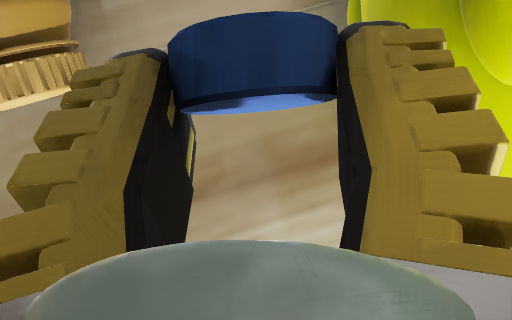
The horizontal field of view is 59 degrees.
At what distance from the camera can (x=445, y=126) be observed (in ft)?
0.259

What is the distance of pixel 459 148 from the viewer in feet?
0.248

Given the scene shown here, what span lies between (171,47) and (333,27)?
39 millimetres

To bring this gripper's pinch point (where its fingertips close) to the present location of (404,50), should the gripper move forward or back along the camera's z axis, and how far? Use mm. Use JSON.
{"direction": "back", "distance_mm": 18}

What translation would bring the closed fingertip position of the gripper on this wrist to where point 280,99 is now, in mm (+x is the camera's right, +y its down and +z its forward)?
(5, -2, -8)

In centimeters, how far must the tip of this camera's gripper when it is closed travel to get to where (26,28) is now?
11.1

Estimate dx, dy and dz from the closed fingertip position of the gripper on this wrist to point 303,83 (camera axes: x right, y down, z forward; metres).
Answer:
(0.010, -0.004, -0.018)

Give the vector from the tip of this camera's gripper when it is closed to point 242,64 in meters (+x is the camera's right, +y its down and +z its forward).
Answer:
(-0.004, -0.008, -0.020)

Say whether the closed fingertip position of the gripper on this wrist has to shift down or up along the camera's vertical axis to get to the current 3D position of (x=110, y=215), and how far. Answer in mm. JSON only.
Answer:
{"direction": "down", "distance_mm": 22}

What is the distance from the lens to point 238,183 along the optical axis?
0.274 meters

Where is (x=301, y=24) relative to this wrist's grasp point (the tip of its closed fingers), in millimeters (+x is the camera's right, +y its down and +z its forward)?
(9, -17, -18)

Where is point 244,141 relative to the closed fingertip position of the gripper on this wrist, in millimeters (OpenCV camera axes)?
(-8, 1, 152)

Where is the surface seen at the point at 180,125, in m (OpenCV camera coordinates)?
(-0.019, -0.009, 0.117)

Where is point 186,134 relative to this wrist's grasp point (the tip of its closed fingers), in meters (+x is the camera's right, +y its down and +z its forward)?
(-0.019, 0.005, 0.004)

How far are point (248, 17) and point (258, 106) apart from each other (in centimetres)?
3.0

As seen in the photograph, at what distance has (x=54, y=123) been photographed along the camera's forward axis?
9.7 cm

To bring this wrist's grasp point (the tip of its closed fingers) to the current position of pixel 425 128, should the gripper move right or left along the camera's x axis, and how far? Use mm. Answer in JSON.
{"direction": "right", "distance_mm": 29}

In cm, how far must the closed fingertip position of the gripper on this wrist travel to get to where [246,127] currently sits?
15.1

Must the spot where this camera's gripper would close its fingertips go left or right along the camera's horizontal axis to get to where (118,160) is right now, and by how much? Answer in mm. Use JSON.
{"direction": "left", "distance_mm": 27}

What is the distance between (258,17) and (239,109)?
1.31 inches
